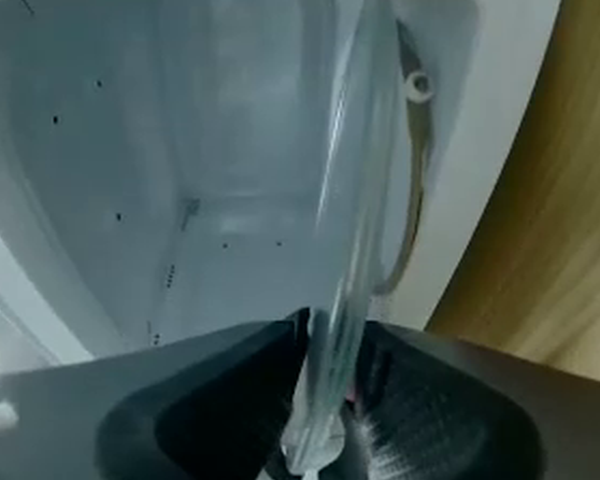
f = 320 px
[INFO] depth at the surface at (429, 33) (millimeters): 93
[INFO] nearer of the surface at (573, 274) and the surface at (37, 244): surface at (573, 274)
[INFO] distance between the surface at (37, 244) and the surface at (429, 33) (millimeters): 197
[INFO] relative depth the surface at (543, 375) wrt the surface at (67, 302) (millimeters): -103
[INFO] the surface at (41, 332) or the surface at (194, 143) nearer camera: surface at (41, 332)
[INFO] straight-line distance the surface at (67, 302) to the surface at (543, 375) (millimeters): 214
